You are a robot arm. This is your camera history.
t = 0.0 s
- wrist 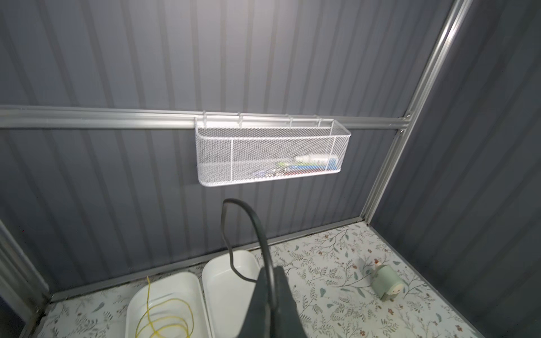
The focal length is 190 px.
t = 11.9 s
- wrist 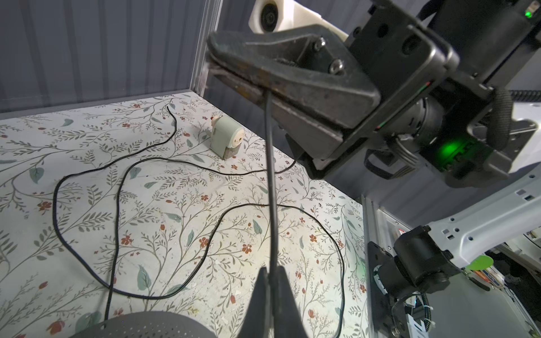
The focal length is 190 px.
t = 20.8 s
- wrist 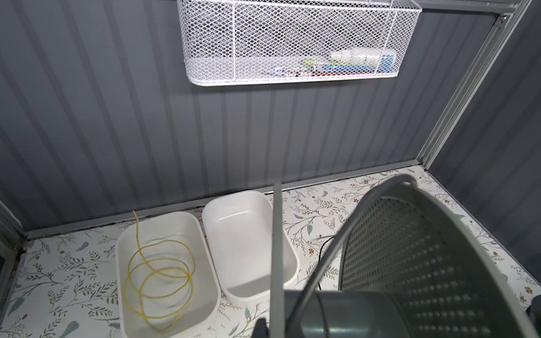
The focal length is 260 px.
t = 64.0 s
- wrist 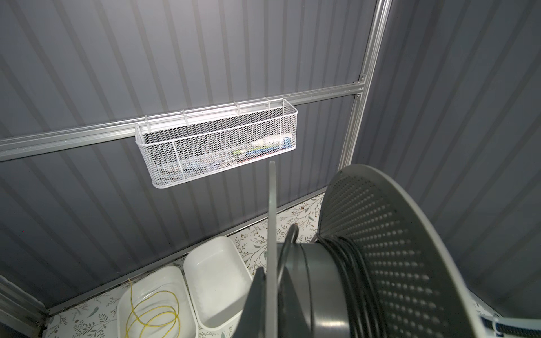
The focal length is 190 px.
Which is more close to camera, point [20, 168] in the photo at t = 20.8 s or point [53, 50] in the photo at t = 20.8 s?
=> point [53, 50] in the photo at t = 20.8 s
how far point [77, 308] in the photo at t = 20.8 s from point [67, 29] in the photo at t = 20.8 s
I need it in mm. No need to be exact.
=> 454
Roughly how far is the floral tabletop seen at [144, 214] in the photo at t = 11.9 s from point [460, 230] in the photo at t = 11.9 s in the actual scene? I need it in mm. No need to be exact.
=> 513
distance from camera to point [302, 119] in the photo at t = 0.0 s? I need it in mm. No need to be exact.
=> 540
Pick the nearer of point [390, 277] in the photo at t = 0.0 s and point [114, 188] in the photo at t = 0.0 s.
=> point [114, 188] in the photo at t = 0.0 s
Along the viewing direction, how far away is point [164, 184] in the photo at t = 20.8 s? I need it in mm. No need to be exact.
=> 659
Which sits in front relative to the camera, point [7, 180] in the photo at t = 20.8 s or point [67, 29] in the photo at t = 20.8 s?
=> point [67, 29] in the photo at t = 20.8 s
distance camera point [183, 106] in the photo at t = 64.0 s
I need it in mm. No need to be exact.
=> 491
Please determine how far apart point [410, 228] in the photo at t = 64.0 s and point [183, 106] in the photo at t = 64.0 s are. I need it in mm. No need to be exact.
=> 530
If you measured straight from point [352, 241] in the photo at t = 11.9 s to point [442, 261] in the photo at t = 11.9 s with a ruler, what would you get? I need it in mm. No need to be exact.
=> 189
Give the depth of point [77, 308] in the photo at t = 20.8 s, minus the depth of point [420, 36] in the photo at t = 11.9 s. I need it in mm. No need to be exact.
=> 401
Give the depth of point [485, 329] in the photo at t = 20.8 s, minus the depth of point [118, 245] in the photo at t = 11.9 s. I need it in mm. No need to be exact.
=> -186
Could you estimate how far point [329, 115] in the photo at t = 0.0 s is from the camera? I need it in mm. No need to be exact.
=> 603
